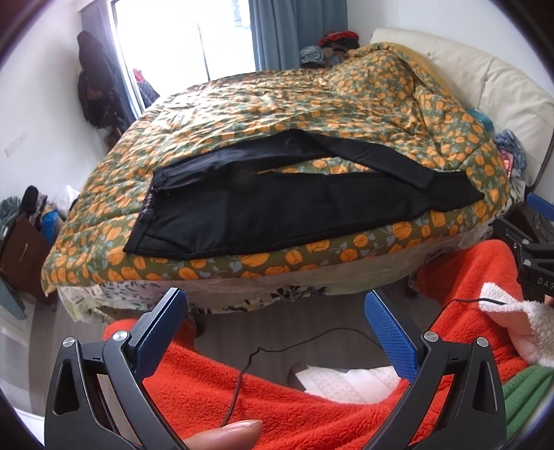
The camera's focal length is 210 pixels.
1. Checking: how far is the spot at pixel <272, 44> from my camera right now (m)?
1.714
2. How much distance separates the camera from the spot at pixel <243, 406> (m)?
0.187
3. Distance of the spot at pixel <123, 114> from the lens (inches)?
75.4
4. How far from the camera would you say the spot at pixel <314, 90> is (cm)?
101.1
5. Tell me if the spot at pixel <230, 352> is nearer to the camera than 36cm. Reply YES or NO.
NO
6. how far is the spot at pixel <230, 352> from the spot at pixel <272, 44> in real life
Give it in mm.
2702
